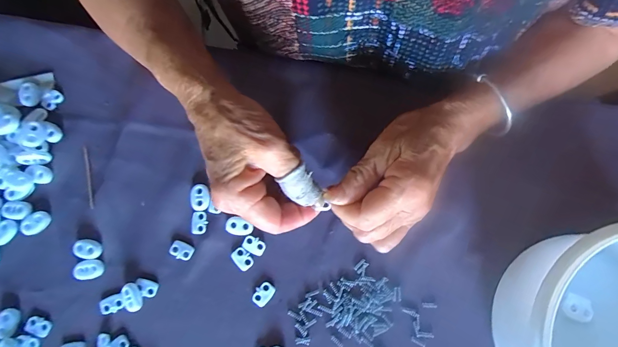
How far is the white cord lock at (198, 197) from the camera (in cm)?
27.0
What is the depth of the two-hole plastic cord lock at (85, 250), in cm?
26.0
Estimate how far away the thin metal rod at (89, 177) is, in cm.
27.2
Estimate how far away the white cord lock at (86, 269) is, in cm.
25.8
